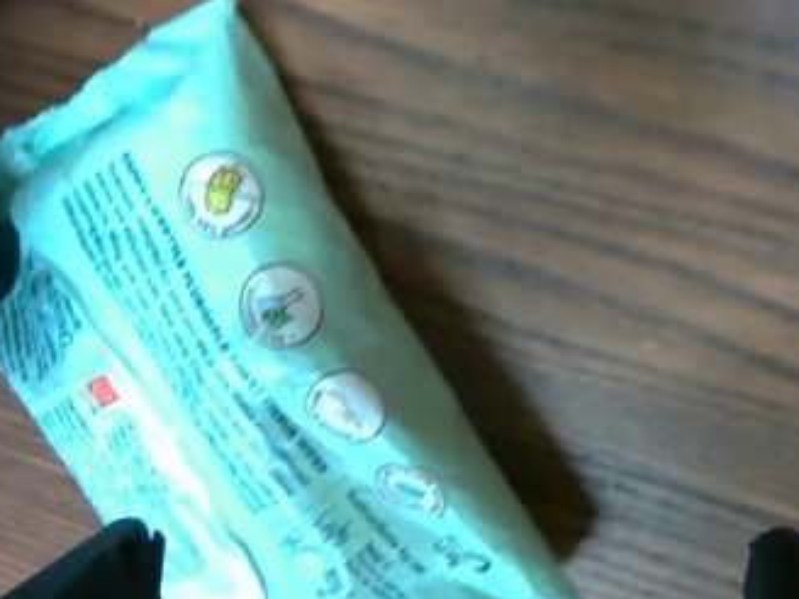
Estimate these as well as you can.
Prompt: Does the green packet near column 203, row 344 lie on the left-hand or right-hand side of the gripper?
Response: left

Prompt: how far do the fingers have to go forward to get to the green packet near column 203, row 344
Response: about 4 centimetres

